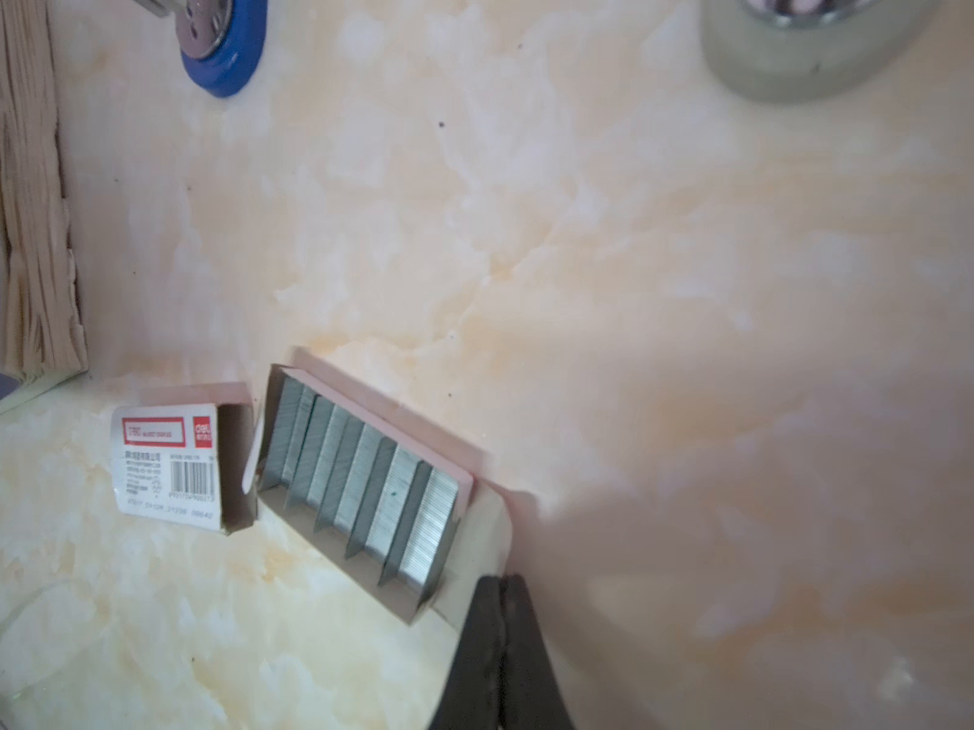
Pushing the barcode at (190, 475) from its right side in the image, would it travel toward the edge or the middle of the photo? the edge
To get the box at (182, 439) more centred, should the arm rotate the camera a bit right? no
